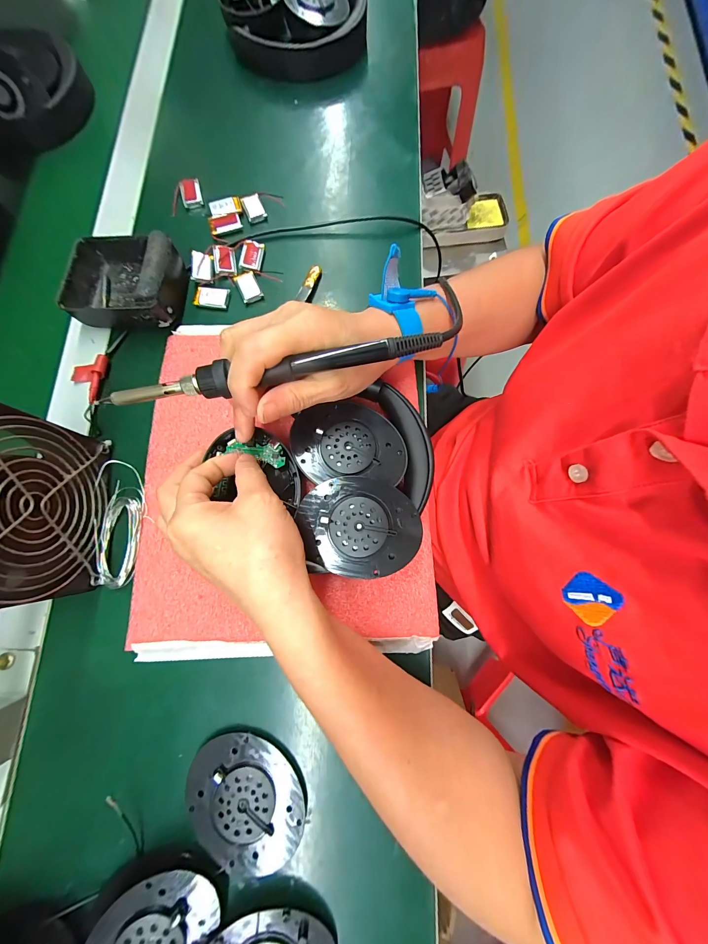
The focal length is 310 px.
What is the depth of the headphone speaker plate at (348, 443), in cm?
23.6
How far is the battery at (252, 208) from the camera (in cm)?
32.4
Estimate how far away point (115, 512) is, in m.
0.240
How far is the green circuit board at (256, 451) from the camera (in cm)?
24.3
